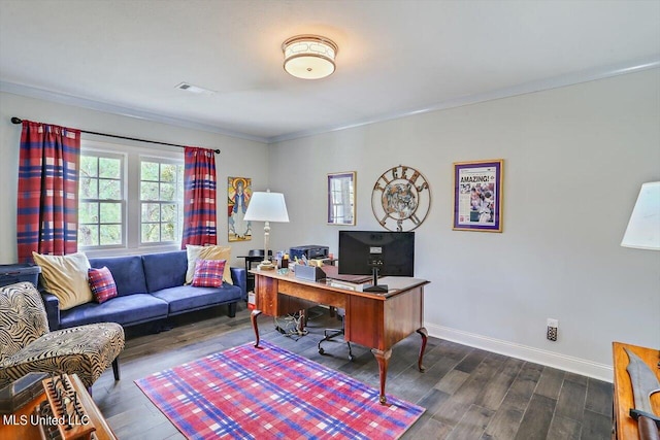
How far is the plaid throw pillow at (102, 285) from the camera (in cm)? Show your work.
Opposite edges: (91, 267), (103, 303)
True size ≈ 37.0 cm
Size in pixels = √((103 − 91)² + (303 − 267)²) = 38 px
Focal length ≈ 330 px
Depth = focal length × true size ÷ size in pixels = 330 × 37.0 ÷ 38 = 321.3 cm
